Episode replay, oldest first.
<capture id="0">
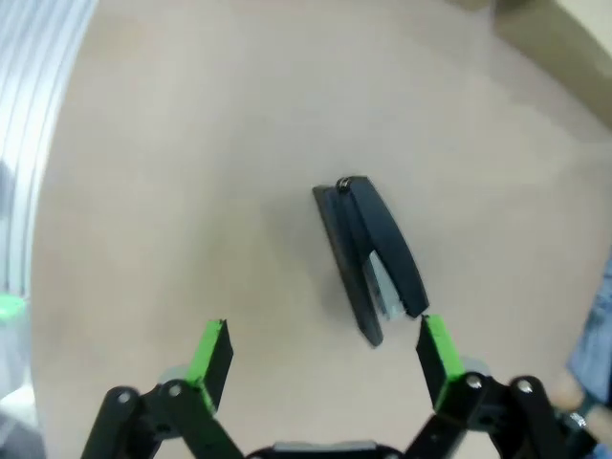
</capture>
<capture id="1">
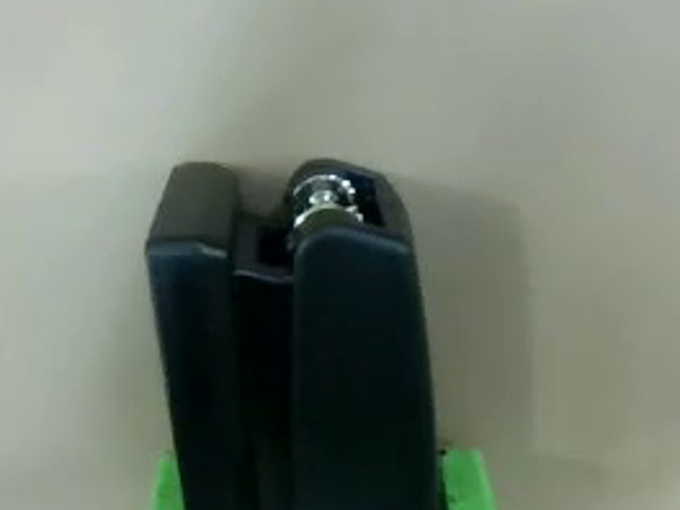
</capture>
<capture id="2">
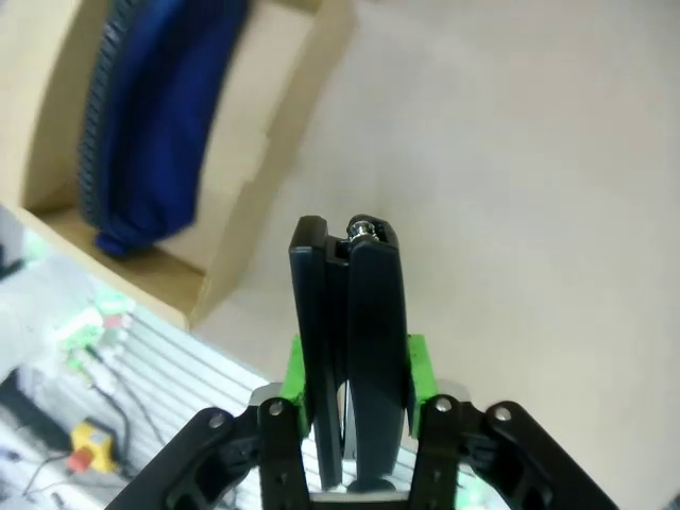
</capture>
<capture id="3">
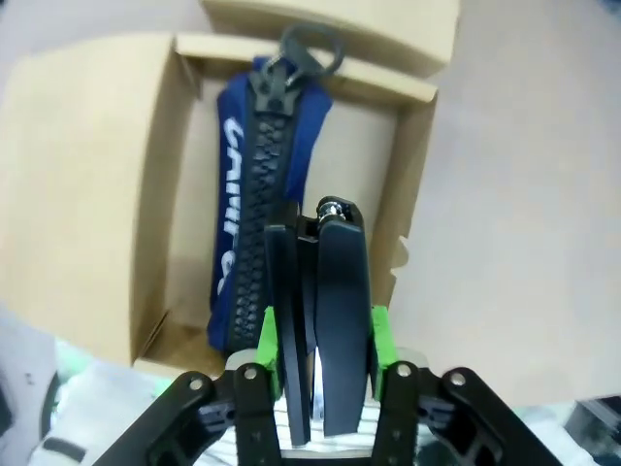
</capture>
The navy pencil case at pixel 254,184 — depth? 19.3 centimeters
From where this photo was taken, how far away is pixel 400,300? 33.0 centimeters
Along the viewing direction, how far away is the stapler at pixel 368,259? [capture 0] 23.4 centimeters
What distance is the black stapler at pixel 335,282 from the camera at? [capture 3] 11.6 centimeters
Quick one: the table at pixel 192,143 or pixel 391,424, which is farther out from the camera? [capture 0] pixel 391,424
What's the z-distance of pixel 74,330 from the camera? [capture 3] 23.3 centimeters
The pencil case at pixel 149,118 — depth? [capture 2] 22.4 centimeters
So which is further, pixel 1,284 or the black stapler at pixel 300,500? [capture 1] pixel 1,284
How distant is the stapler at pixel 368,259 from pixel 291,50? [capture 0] 15.7 centimeters
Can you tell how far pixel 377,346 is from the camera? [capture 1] 11.4 centimeters
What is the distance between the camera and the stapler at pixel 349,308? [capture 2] 11.5 centimeters
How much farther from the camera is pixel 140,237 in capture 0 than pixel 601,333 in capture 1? 7.9 centimeters
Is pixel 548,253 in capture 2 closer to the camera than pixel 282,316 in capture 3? no
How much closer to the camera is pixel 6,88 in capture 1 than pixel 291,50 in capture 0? 8.9 centimeters
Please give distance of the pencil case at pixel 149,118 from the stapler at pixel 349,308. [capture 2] 20.3 centimeters
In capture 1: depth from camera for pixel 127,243 14.0 centimeters
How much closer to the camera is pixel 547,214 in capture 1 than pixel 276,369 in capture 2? 19.3 centimeters
